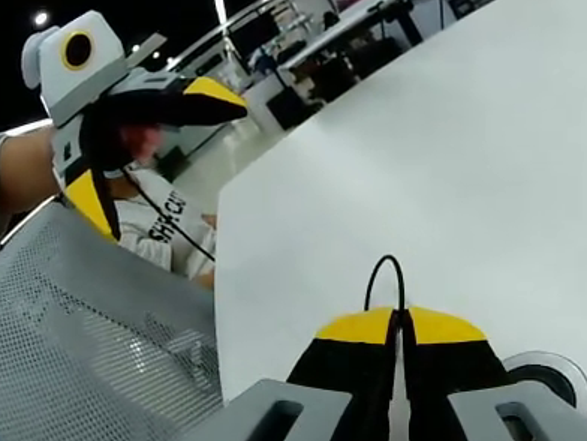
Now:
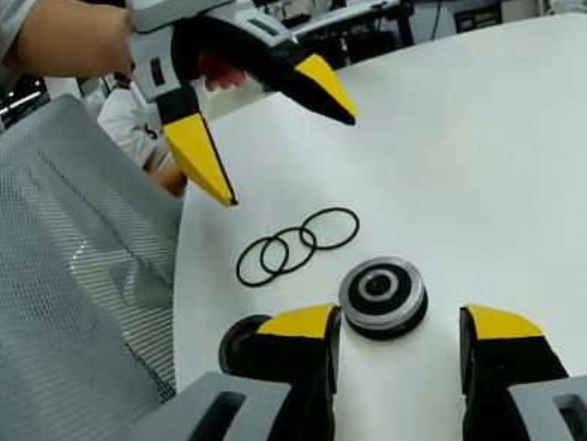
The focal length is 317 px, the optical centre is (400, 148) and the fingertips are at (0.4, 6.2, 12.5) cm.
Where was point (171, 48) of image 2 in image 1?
[80, 131]
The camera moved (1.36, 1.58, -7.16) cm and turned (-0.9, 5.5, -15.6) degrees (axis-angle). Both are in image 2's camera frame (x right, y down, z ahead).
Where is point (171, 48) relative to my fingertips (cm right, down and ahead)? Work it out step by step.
Match in image 1: (80, 131)
Lens distortion: too large to triangulate
Estimated depth ~ 14.6 cm
Right of the camera ~ -13.6 cm
Down from the camera ~ -6.0 cm
From the fingertips = (right, down, depth) - fingertips = (-13.6, -6.0, 14.6) - (0.4, 6.2, 12.5) = (-14.0, -12.2, 2.1) cm
Between the fingers? no
